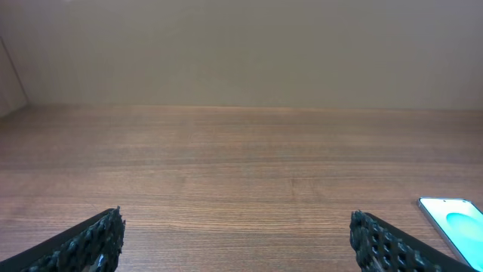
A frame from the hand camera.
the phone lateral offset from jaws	27.8 cm to the right
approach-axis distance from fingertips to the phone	16.7 cm
